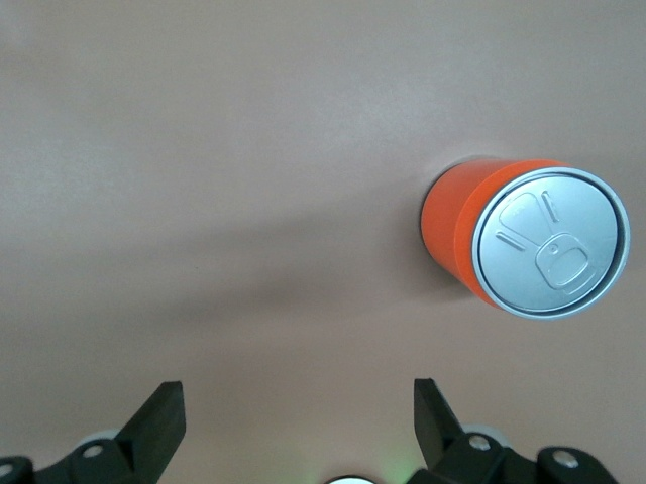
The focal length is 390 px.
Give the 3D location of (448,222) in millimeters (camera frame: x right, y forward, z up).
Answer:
(149, 473, 26)

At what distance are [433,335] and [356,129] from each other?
35.6cm

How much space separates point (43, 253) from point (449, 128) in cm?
67.2

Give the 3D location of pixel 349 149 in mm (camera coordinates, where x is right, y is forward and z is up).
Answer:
(36, 588, 141)

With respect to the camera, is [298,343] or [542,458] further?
[298,343]

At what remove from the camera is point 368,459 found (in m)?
0.702

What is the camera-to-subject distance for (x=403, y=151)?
587 millimetres

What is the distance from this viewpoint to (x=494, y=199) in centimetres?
39.8

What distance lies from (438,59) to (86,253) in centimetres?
62.3

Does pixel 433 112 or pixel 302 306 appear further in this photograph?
pixel 302 306

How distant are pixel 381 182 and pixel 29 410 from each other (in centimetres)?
73.5

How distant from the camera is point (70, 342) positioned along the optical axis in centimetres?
66.3

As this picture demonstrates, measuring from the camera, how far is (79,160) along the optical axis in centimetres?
59.8

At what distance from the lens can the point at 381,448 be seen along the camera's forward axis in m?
0.697

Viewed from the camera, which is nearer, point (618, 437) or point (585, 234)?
point (585, 234)

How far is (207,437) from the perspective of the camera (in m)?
0.699

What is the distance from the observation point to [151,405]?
0.467ft

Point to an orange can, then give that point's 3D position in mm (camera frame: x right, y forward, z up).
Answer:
[525, 242], at (209, 406, 1)
